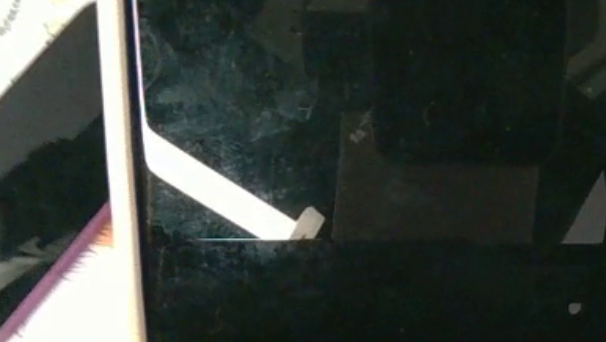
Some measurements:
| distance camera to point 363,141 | 0.071 metres |
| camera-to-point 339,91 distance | 0.071 metres |
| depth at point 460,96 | 0.069 metres |
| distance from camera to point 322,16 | 0.070 metres |
